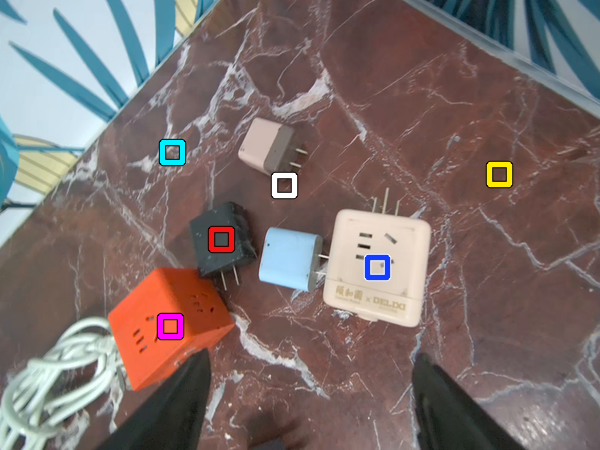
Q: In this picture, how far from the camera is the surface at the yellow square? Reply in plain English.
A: Estimated at 18.6 centimeters.
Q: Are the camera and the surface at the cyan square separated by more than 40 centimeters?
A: No
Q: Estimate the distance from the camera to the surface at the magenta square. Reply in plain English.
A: The depth is 18.3 centimeters.
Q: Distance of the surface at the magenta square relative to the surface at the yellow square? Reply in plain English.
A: Approximately 26.3 centimeters.
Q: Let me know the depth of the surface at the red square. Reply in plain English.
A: Depth: 22.0 centimeters.
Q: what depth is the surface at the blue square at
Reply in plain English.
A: Somewhere near 14.8 centimeters.
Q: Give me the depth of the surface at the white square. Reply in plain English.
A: It's roughly 24.2 centimeters from the lens.
